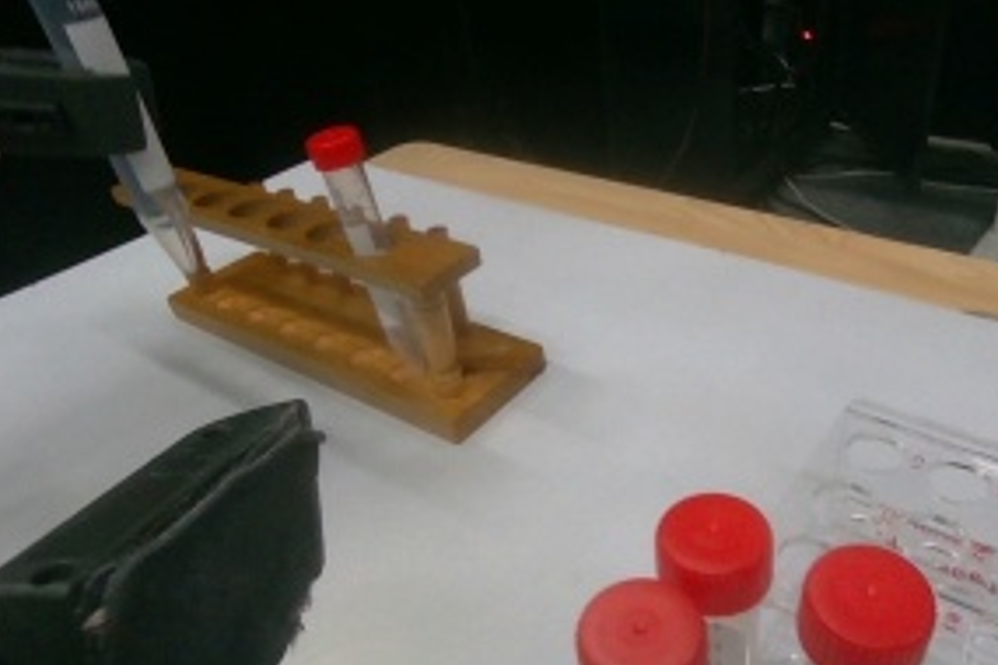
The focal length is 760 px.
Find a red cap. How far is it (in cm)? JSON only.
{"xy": [712, 540], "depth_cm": 13.3}
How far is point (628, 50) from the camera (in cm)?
153.1
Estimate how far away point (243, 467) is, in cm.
7.1
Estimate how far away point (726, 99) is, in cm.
161.5
